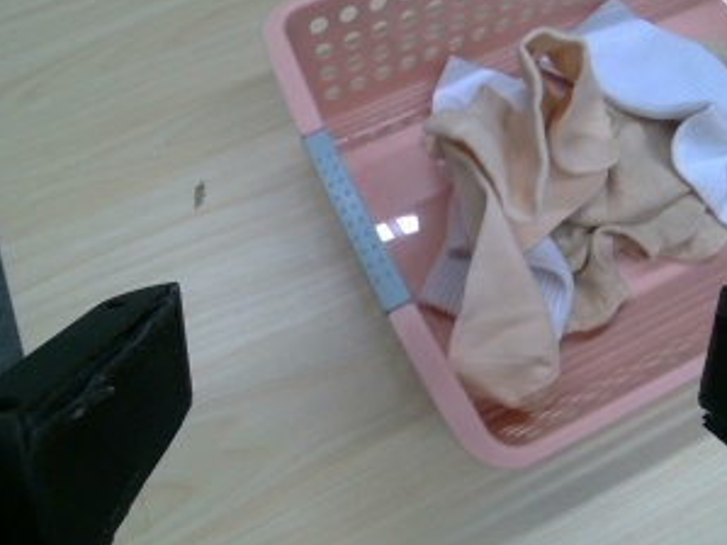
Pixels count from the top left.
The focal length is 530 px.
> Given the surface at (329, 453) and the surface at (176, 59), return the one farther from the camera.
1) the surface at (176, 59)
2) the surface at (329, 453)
1
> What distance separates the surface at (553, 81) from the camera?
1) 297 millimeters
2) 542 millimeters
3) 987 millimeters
1
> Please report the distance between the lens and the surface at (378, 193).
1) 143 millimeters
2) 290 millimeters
2
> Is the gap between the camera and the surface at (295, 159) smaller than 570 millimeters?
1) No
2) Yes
2
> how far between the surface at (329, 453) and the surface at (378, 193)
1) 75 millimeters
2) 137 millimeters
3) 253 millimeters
2
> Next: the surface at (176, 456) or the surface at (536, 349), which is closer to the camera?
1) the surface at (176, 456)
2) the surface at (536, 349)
2
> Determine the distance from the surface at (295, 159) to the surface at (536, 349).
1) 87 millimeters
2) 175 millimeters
2
